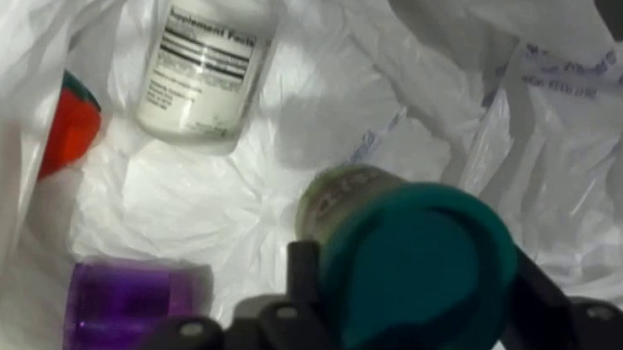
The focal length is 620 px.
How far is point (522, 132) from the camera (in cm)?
29.7
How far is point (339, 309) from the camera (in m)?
0.15
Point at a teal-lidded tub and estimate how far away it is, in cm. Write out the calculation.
Position in the image: (415, 277)
Endpoints: (319, 263), (506, 310)
Size in the image = √((506 - 319)² + (310 - 263)²) = 193 px
True size ≈ 4.7 cm
Distance = focal length × true size / size in the image = 620 × 4.7 / 193 = 15.1 cm
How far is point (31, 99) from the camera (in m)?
0.20
